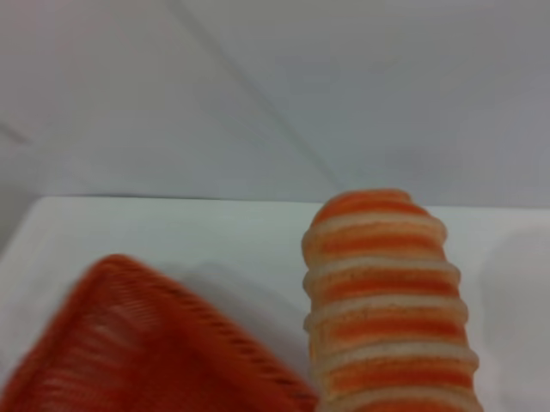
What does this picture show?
An orange and cream ridged object stands out in front of a white surface, with a red-orange plastic container at the lower left and a pale backdrop behind.

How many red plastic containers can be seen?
There is one red plastic container.

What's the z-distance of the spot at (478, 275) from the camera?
Its depth is about 37.1 centimeters.

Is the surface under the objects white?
Yes, the surface is white.

